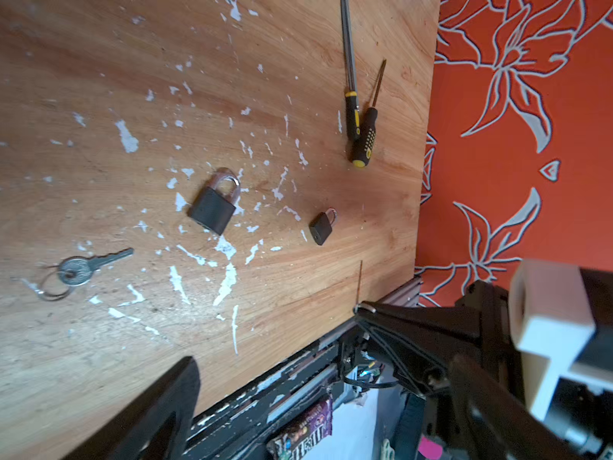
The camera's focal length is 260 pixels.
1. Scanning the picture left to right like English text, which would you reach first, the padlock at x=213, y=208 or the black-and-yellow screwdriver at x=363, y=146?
The padlock
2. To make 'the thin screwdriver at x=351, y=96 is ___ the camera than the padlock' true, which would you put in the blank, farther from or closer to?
Farther from
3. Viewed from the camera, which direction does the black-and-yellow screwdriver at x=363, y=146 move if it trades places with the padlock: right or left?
Left
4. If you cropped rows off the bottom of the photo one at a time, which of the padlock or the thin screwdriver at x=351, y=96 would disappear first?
The padlock
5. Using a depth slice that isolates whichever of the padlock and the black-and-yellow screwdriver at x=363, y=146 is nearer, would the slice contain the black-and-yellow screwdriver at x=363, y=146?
No
